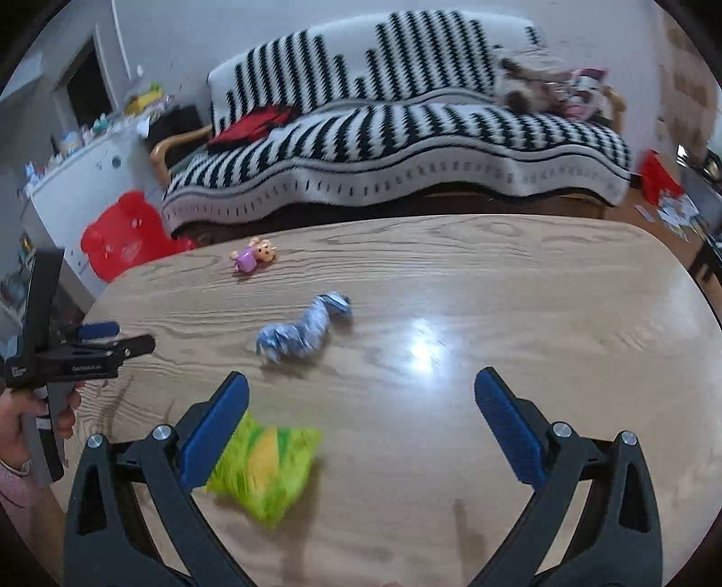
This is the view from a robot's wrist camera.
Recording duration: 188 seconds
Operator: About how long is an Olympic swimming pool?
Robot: 50 metres
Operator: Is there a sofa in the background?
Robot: Yes, there is.
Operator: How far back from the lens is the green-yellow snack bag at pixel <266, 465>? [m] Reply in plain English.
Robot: 0.135 meters, roughly.
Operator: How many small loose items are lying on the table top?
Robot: Three
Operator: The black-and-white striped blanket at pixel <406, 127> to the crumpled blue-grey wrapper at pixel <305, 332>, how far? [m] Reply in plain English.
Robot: It comes to 0.632 meters.
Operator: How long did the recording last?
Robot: The recording lasted 188 seconds.
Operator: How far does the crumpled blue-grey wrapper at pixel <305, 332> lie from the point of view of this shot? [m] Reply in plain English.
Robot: It's about 0.223 meters away.
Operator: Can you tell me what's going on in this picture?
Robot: A gripper is held over a wooden table with a few small items on it, in a room with a covered sofa behind, while a hand at the left holds another gripper-like device.
